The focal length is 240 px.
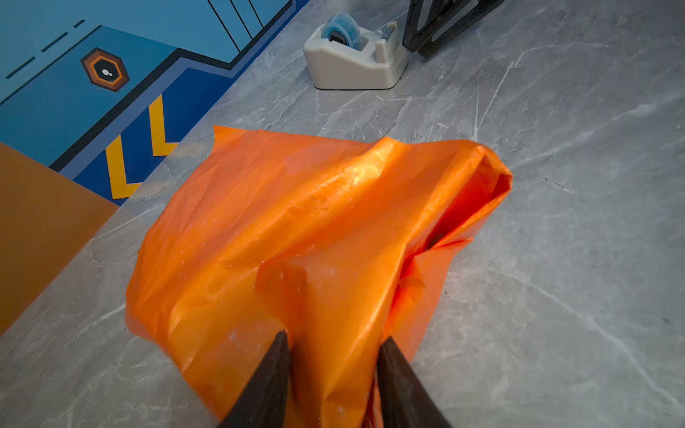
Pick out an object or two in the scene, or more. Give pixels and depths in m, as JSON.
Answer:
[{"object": "white-grey tape dispenser", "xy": [356, 62], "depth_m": 0.268}]

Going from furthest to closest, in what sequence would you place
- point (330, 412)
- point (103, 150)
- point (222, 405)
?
point (103, 150) → point (222, 405) → point (330, 412)

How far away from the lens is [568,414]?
0.372 ft

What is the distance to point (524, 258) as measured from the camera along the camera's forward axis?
5.89 inches

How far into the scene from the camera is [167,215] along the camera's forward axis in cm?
16.7

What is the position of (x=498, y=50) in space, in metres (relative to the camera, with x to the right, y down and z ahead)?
(0.168, -0.152, 0.244)

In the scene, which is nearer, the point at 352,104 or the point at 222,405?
the point at 222,405

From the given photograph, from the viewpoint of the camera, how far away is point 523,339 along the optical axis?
0.13 metres

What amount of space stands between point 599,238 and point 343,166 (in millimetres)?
158

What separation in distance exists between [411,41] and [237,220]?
213 millimetres

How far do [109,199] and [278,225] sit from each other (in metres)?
0.39

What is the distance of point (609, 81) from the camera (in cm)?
18.8

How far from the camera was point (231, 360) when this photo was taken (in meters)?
0.10

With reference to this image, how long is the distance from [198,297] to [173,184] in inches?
10.88

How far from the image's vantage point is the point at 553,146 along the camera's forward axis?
7.01 inches

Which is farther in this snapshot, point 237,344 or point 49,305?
point 49,305

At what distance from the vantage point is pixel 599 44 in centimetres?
20.8

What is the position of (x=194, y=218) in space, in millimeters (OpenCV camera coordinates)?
(-87, 5, 151)
